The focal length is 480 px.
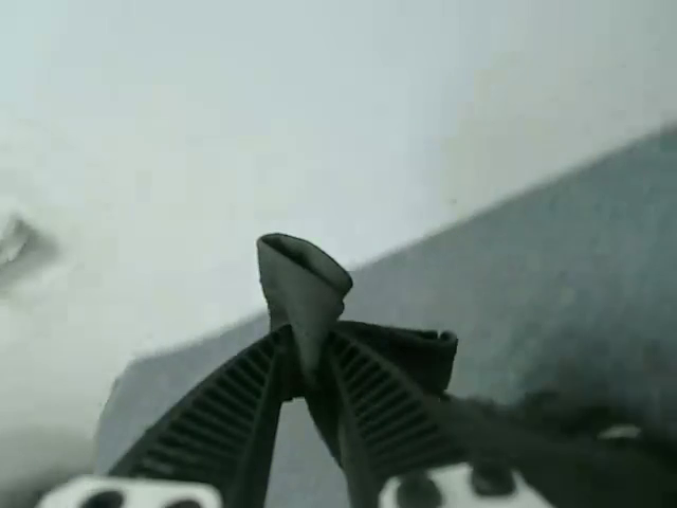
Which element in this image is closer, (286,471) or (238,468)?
(238,468)

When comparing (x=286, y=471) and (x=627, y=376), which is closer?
(x=627, y=376)

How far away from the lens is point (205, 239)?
22.03 inches

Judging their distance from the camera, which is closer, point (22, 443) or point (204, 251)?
point (204, 251)

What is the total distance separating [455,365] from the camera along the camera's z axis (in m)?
0.457

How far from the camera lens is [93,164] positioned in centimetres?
47.5

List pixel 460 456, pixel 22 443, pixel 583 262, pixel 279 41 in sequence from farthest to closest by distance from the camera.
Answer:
pixel 22 443
pixel 583 262
pixel 279 41
pixel 460 456

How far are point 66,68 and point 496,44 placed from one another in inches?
15.43

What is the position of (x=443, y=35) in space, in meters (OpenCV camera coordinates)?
(0.100, -0.205, 0.447)

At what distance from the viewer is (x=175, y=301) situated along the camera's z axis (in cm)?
61.9

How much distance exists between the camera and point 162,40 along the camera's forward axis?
16.25 inches

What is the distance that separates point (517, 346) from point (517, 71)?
0.889ft

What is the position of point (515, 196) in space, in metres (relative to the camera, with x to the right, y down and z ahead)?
(0.213, -0.070, 0.570)

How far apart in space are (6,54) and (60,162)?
10.5 cm

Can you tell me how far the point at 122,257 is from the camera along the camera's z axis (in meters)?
0.559

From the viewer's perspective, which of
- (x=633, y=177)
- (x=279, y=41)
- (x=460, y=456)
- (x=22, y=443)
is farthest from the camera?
(x=22, y=443)

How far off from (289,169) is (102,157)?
0.605 feet

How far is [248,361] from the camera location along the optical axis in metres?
0.113

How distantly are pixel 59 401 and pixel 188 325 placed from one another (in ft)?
0.870

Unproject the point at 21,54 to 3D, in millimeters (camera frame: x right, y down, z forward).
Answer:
(-265, -169, 400)

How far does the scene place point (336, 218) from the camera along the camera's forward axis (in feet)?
1.856

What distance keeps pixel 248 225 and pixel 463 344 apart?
272 millimetres

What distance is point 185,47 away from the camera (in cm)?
42.0
